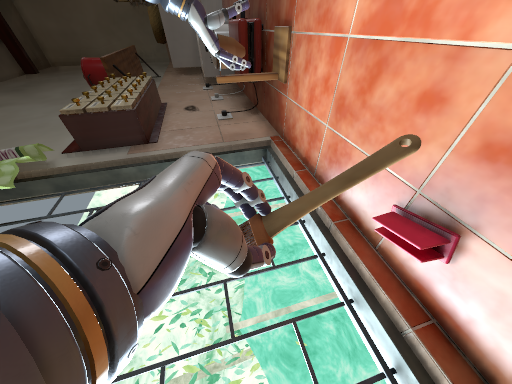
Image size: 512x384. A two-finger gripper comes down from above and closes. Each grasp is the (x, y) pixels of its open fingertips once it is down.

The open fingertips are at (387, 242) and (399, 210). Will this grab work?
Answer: Yes

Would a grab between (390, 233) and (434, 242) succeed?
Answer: No

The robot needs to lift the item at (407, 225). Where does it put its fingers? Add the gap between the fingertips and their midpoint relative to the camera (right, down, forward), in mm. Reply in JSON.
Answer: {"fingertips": [[389, 244], [390, 205]], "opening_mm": 79, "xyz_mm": [255, 64, 362]}

